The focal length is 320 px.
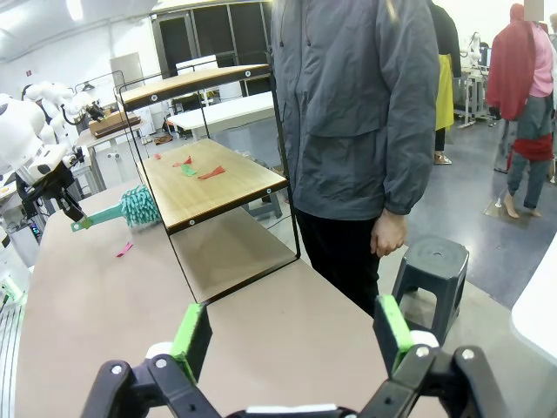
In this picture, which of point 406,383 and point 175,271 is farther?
point 175,271

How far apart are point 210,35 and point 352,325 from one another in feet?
22.891

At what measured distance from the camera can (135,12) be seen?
14.969 ft

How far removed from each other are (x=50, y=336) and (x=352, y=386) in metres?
0.544

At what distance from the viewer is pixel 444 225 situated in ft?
6.007

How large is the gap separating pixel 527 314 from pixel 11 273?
4.282ft

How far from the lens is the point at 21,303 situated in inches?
29.07

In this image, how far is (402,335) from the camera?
0.348 feet

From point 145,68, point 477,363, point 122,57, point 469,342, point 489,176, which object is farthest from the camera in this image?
point 145,68

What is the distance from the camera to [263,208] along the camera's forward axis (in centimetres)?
242.4

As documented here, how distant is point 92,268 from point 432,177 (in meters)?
2.545

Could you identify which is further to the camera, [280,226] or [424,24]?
[280,226]

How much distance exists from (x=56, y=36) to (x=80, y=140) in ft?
13.331

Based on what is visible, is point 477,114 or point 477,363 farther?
point 477,114

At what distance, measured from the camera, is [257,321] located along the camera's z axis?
463 millimetres

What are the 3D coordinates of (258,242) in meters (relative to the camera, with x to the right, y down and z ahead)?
(-0.040, 0.053, 0.643)

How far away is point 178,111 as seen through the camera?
525.1cm

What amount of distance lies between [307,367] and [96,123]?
100.28 inches

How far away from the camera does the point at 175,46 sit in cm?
560.0

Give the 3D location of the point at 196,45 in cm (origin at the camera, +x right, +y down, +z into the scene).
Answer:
(-173.3, -360.6, 577.4)

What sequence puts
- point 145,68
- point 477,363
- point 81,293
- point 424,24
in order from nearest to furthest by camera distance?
point 477,363, point 424,24, point 81,293, point 145,68

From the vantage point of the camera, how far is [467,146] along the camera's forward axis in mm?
2895

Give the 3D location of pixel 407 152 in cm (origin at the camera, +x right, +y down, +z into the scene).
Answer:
(24.7, -12.2, 55.6)
